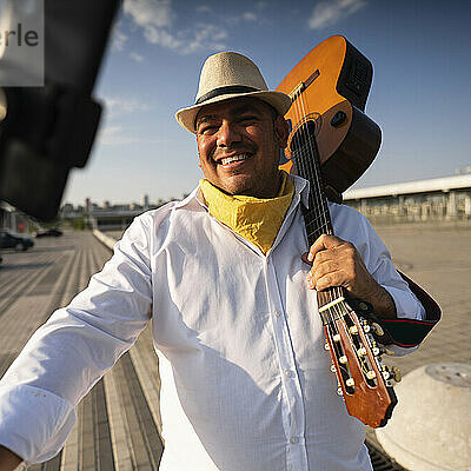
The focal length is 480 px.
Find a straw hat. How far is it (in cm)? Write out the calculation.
Position in the image: (230, 86)
Endpoints: (177, 111), (286, 94)
Apparent size = sqrt((286 - 177)^2 + (111 - 94)^2) = 110 px
True size: about 24.2 cm
Depth = focal length * true size / apparent size = 480 * 24.2 / 110 = 105.6 cm
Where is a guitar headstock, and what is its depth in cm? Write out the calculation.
Position in the image: (359, 365)
Endpoints: (336, 298), (382, 425)
Apparent size = sqrt((382 - 336)^2 + (425 - 298)^2) = 135 px
True size: about 24.0 cm
Depth = focal length * true size / apparent size = 480 * 24.0 / 135 = 85.3 cm
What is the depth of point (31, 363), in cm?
73.5
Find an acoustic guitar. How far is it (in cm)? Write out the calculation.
Position in the image: (330, 173)
Endpoints: (323, 42), (369, 424)
Apparent size = sqrt((369 - 323)^2 + (424 - 42)^2) = 385 px
True size: about 93.5 cm
Depth = focal length * true size / apparent size = 480 * 93.5 / 385 = 116.6 cm
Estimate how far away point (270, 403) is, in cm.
91.0
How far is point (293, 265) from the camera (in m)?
1.029
